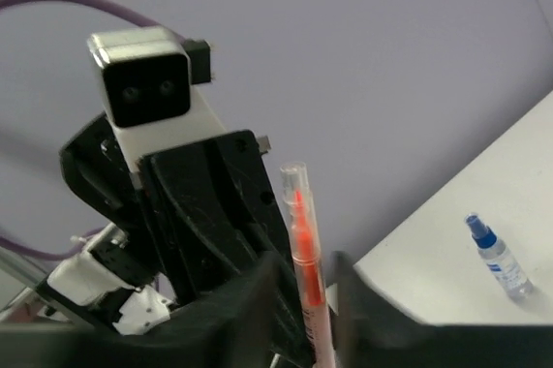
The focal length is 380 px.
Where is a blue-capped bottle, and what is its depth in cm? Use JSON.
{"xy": [494, 251], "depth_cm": 42.6}
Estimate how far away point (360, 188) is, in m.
0.755
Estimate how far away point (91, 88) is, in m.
0.587
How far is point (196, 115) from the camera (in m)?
0.208
